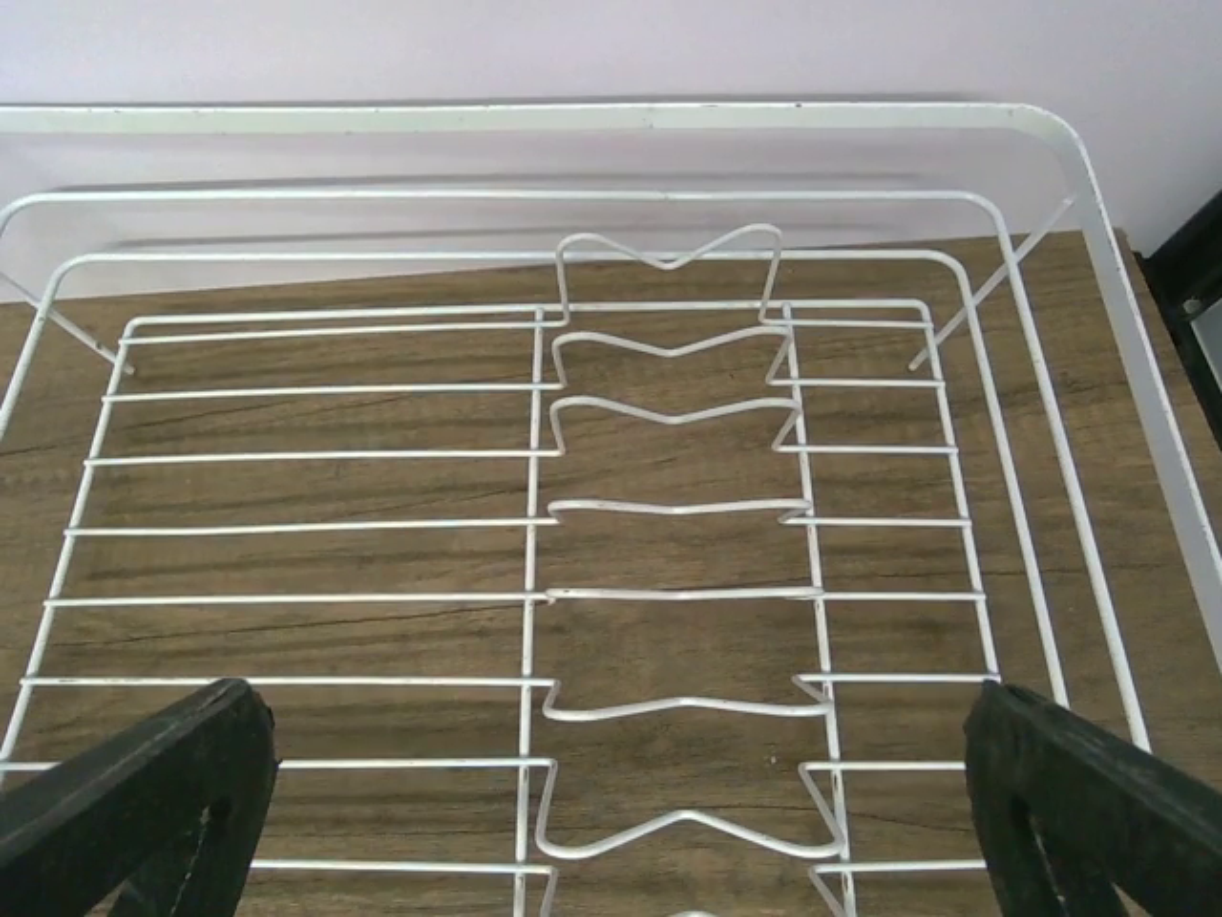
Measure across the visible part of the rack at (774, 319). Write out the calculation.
Real size ≈ 26.4 cm
Edges: (611, 106), (611, 851)
Apparent size = 851 - 106 = 745 px
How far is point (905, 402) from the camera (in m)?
0.34
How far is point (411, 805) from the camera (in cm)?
27.3
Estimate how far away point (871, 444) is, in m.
0.33
